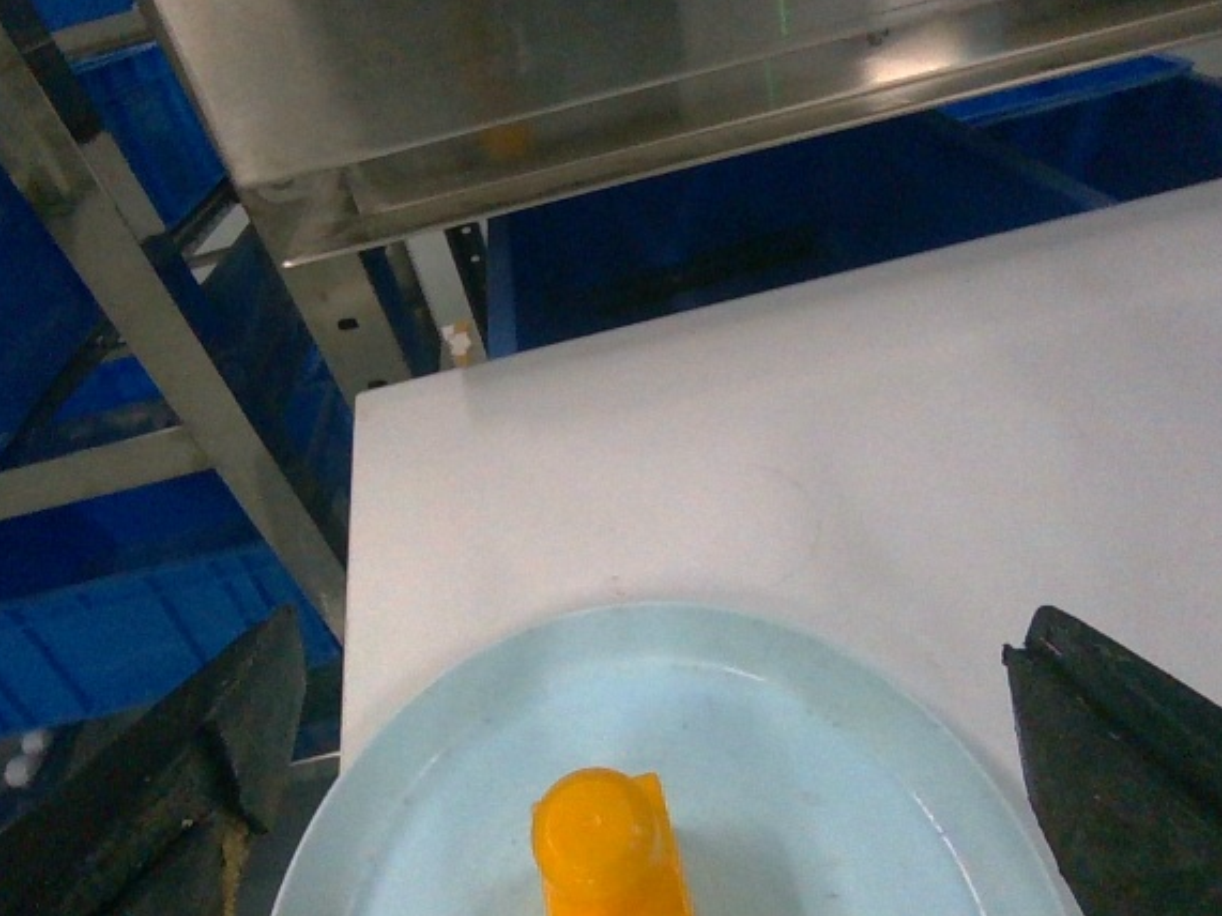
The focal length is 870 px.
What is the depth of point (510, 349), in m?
0.469
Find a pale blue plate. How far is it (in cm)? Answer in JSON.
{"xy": [837, 782], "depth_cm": 22.5}
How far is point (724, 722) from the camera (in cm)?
24.2
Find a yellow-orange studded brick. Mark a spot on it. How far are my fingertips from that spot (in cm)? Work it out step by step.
Where the fingertips would meet: at (648, 652), depth ≈ 10.0 cm
Yellow-orange studded brick: at (611, 865), depth ≈ 16.7 cm
Ahead = object depth - fingertip depth = 16.7 - 10.0 = 6.7 cm
Right of the fingertips ≈ -0.1 cm
Down from the fingertips ≈ 5.7 cm
Total distance = √(ahead² + right² + down²) = √(6.7² + (-0.1)² + 5.7²) = 8.8 cm
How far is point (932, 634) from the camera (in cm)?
25.6
